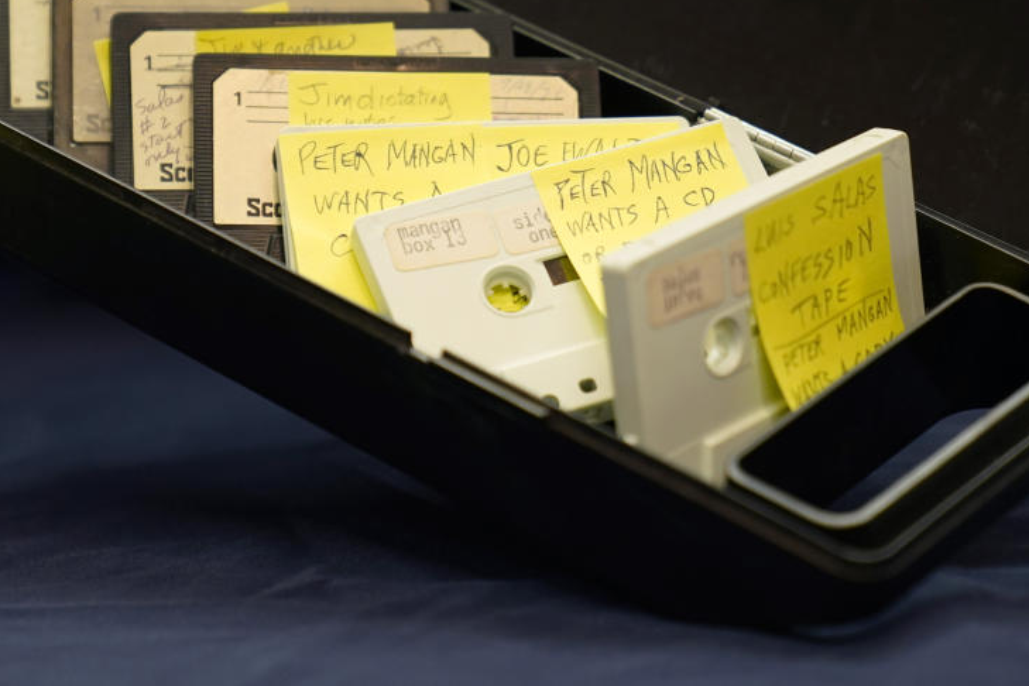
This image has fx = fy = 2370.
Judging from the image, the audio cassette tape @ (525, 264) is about 10 centimetres long.
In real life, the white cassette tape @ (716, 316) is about 9 centimetres long.
